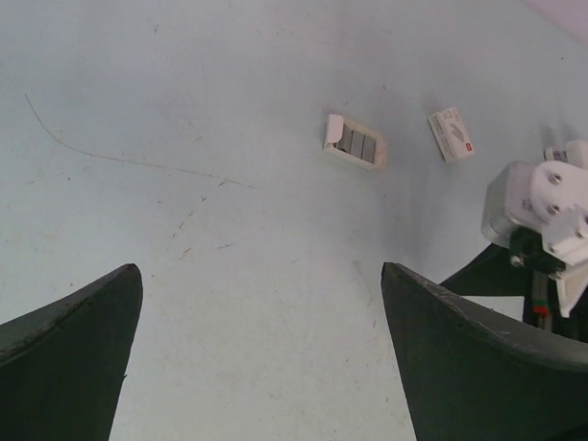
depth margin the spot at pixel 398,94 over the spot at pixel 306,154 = 7.8 centimetres
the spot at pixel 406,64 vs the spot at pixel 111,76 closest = the spot at pixel 111,76
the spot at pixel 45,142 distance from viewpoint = 25.0 centimetres
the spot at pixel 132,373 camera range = 25.0 centimetres
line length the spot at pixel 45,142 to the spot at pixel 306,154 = 19.8 centimetres
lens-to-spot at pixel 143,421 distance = 24.8 centimetres
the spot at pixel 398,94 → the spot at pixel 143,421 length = 37.4 centimetres
